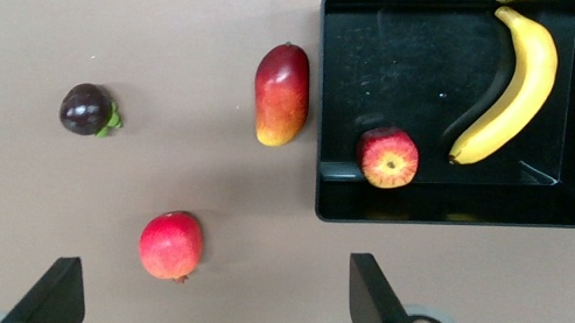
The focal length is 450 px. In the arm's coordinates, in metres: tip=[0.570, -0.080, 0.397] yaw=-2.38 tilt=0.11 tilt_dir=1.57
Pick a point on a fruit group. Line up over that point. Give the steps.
Fruit group: pixel (281, 83)
Going straight down, the gripper lands at: (261, 97)
Error right in the image ≈ 0.023 m
Error up in the image ≈ 0.017 m
Image right, in the arm's axes = (cos(yaw), sin(yaw)) = (cos(-2.38), sin(-2.38)) = (-0.724, -0.690)
Image up, in the arm's axes = (-sin(yaw), cos(yaw)) = (0.690, -0.724)
Move = error right · image right + error up · image up = 0.023 · (-0.724, -0.690) + 0.017 · (0.690, -0.724) = (-0.005, -0.028) m
Target = tip + move = (0.570, -0.080) + (-0.005, -0.028) = (0.565, -0.108) m
Distance to move = √((-0.005)² + (-0.028)²) = 0.028 m
Lined up already (within 0.02 m)? 0.028 ≥ 0.02, so no
